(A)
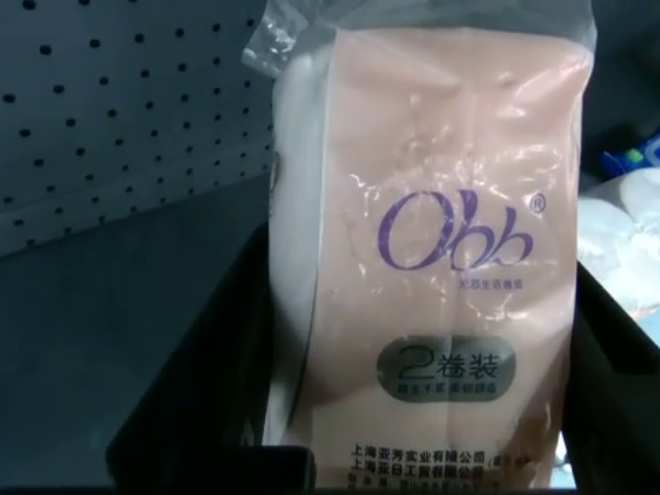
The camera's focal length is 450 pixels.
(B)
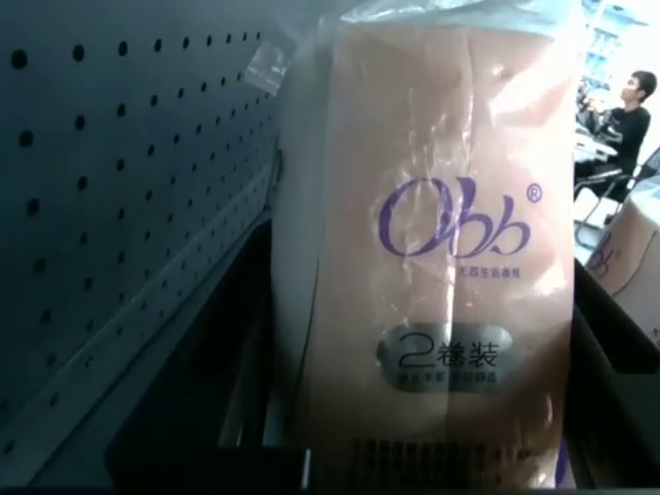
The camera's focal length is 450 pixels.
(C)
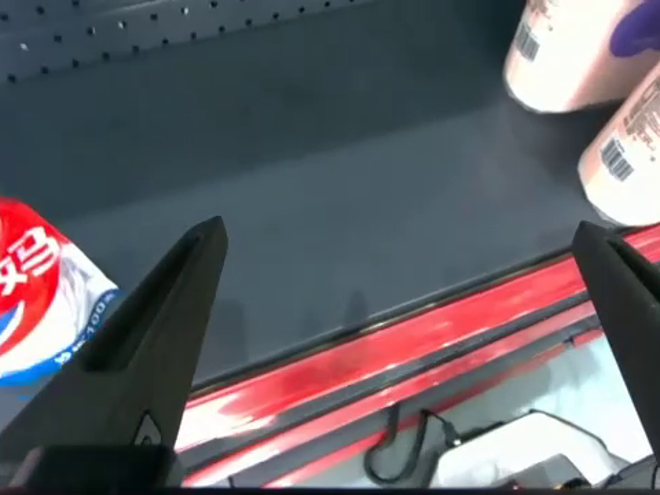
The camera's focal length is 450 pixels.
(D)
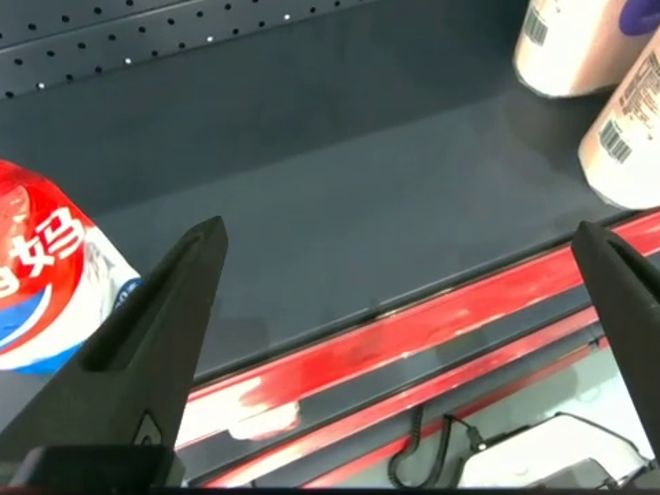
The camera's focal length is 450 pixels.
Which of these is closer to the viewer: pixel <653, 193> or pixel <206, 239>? Pixel <206, 239> is closest.
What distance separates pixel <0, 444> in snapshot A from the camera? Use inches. 11.6 in from the camera.
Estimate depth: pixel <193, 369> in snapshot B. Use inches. Roughly 2.5 in.
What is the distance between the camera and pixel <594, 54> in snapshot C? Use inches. Roughly 12.4 in.
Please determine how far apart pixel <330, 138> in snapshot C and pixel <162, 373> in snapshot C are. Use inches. Close to 12.3 in.
